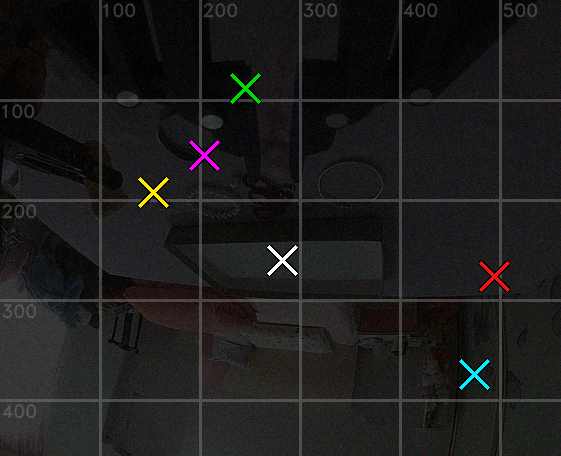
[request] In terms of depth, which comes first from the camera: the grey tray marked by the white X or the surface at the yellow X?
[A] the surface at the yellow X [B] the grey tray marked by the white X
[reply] A
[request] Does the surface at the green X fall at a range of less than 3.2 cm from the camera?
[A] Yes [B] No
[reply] B
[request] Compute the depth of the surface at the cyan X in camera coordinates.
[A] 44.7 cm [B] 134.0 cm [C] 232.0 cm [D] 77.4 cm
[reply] B
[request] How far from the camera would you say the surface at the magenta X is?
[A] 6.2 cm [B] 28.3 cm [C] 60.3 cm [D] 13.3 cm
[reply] B
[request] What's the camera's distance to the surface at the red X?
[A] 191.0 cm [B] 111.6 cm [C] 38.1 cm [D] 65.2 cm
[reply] C
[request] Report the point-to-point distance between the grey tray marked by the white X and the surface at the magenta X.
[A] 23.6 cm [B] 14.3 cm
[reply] A
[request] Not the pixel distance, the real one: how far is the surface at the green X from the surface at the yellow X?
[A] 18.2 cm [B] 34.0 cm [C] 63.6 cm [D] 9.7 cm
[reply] B
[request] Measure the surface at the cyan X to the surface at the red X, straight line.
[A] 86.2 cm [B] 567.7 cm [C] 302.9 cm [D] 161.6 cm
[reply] D
